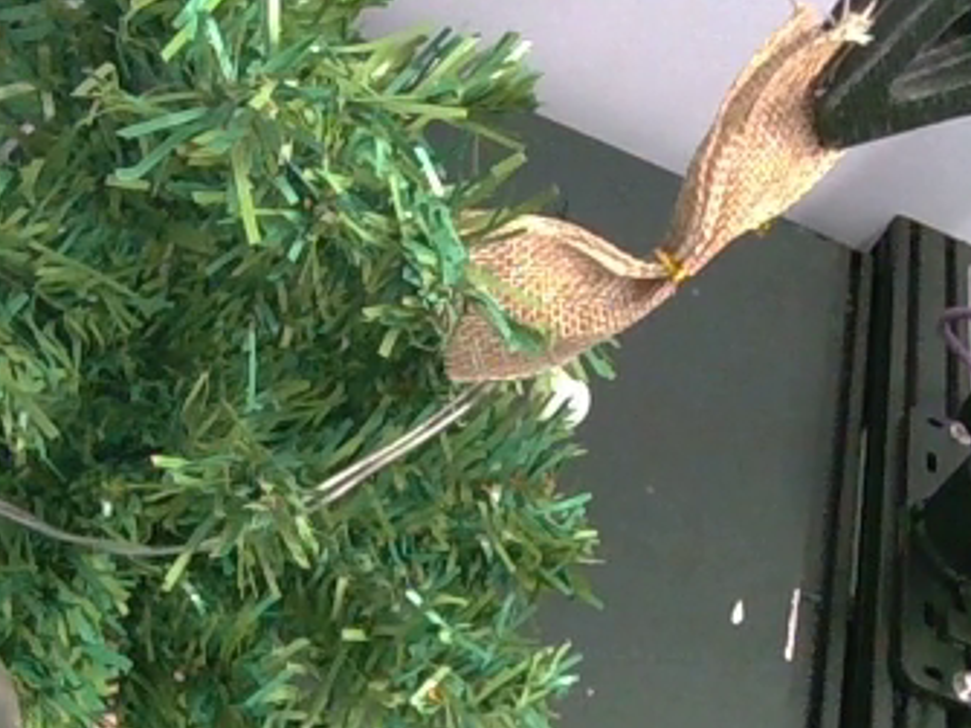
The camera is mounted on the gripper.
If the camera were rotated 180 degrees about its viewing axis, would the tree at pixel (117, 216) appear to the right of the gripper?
yes
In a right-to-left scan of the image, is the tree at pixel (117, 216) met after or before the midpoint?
after
